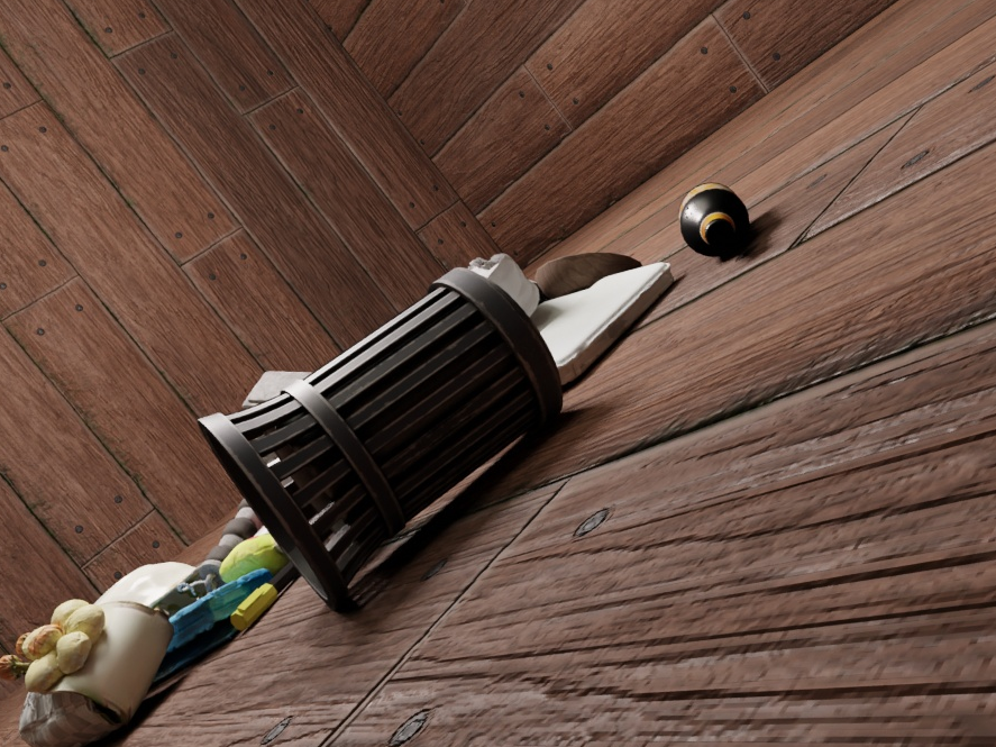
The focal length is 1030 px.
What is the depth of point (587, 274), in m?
1.093
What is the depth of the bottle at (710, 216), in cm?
90.6
